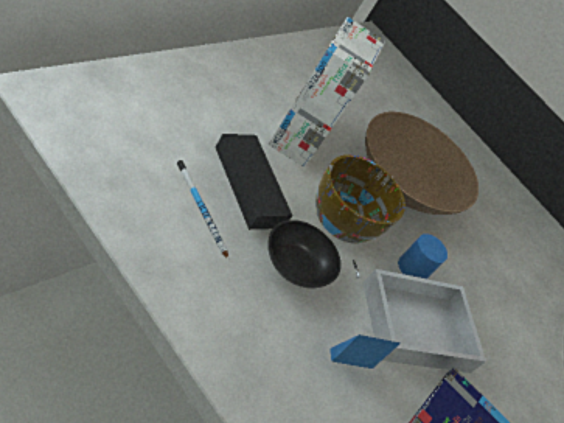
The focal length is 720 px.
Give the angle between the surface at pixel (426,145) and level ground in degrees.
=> approx. 48 deg
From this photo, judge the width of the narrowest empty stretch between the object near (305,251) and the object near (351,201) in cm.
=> approx. 2.5 cm
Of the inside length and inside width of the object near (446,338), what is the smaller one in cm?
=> approx. 9.0 cm
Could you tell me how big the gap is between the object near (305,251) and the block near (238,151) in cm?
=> approx. 0.7 cm
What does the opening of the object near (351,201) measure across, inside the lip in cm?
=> approx. 9.9 cm
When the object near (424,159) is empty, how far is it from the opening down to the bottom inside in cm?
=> approx. 4.0 cm
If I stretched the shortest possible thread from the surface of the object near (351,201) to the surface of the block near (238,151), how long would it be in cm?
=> approx. 4.5 cm
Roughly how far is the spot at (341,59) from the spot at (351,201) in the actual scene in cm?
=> approx. 18.8 cm
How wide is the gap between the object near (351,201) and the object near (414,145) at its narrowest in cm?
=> approx. 0.6 cm
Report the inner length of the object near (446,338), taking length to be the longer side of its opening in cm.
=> approx. 11.4 cm
